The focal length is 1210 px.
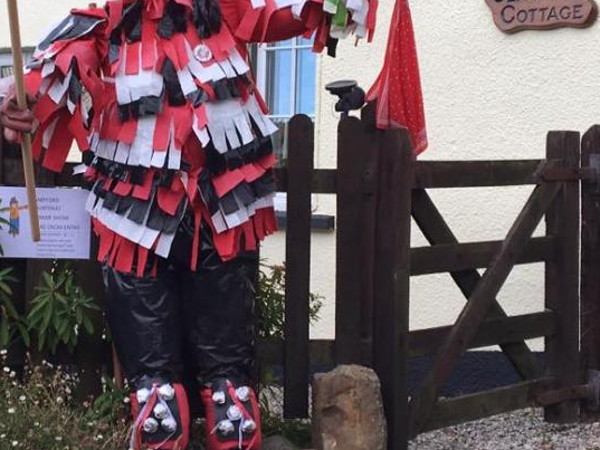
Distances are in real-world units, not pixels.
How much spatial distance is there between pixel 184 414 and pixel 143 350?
0.86ft

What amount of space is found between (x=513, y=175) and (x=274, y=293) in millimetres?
1192

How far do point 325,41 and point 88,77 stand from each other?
0.86 m

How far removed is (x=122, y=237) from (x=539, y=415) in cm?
257

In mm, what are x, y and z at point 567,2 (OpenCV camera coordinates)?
(1269, -1060, 5806)

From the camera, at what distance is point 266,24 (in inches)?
164

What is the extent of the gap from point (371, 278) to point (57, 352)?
47.6 inches

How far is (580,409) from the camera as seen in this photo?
5588 millimetres

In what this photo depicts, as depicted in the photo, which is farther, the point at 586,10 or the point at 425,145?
the point at 586,10

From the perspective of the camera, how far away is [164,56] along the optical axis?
4.02 metres

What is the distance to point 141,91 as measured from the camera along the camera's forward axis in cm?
397

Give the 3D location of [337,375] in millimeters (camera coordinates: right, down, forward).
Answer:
(135, 541, 4372)

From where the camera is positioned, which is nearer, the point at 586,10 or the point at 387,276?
the point at 387,276

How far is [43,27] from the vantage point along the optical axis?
8.11 m

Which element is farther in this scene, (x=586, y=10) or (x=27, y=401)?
(x=586, y=10)

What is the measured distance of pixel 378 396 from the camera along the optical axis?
4.39 metres

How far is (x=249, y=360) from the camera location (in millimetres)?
4229

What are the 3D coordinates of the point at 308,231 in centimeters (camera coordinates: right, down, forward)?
(3, 2, 455)

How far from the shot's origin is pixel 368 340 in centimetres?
463

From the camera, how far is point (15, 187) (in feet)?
14.2

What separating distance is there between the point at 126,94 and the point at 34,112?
324 mm
